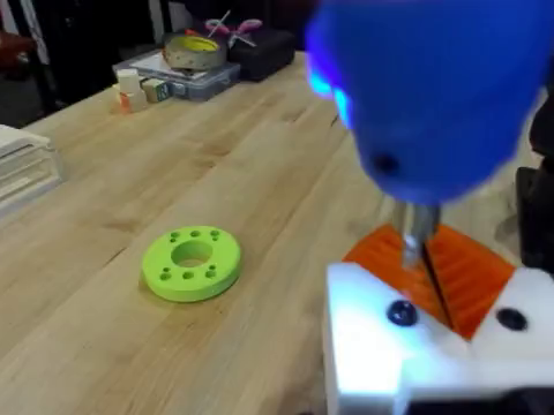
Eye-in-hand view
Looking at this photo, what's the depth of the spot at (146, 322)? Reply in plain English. The camera is separated from the spot at (146, 322) by 357 millimeters.
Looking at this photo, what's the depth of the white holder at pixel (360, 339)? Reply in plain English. The camera is separated from the white holder at pixel (360, 339) by 109 millimeters.
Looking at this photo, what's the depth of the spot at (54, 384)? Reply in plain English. The camera is separated from the spot at (54, 384) by 314 millimeters.
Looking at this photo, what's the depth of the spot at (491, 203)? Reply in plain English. The camera is separated from the spot at (491, 203) by 490 millimeters.
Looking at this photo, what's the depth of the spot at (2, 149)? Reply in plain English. The camera is separated from the spot at (2, 149) by 495 millimeters.
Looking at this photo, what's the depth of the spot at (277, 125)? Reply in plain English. The camera is separated from the spot at (277, 125) by 669 millimeters.
